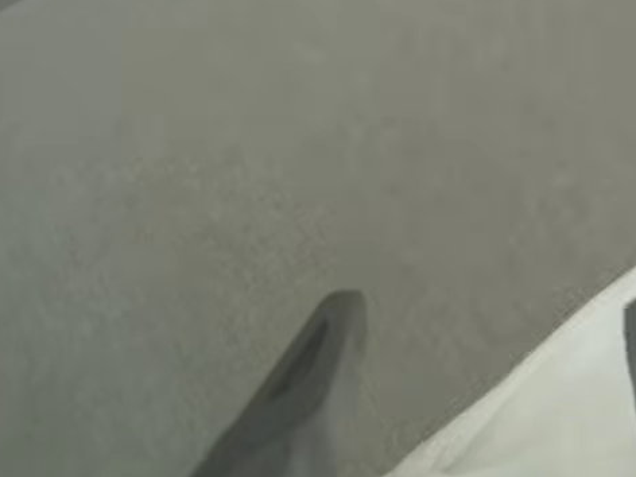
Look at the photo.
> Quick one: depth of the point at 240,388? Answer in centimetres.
Approximately 21.8 centimeters.
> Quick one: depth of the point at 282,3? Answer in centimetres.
Approximately 32.2 centimeters.
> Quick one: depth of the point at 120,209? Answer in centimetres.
Approximately 28.3 centimeters.
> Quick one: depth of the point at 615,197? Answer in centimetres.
Approximately 20.5 centimeters.
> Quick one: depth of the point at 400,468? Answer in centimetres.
Approximately 18.2 centimeters.
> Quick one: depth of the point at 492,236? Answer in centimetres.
Approximately 21.2 centimeters.
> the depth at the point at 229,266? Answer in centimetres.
Approximately 24.5 centimeters.
